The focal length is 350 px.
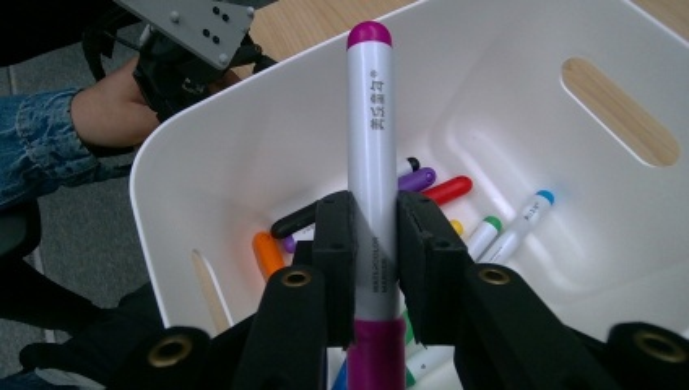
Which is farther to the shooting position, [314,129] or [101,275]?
[101,275]

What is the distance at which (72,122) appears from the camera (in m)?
0.28

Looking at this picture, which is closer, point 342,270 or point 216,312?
point 342,270

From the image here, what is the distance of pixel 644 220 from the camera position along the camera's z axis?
8.37 inches

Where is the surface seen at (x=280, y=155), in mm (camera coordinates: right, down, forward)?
(-42, -26, 232)

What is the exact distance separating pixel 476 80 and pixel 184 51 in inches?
8.17

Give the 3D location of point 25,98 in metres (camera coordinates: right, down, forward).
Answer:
(-0.259, -0.079, 0.285)

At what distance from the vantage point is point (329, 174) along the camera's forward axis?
281 mm

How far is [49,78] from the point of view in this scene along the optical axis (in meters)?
1.20

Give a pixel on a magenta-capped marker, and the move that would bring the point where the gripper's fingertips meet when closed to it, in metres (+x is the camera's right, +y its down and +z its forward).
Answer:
[371, 147], offset (-0.001, -0.020, -0.012)

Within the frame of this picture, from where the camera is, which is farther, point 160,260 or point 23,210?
point 23,210

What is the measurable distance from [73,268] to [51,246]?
10.7cm

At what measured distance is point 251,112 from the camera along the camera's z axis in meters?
0.19

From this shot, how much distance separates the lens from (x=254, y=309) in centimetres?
22.8

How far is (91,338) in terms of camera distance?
0.35 meters

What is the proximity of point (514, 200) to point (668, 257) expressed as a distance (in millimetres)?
101

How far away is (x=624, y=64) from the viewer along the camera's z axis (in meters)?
0.19

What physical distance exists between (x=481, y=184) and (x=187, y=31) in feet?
0.80
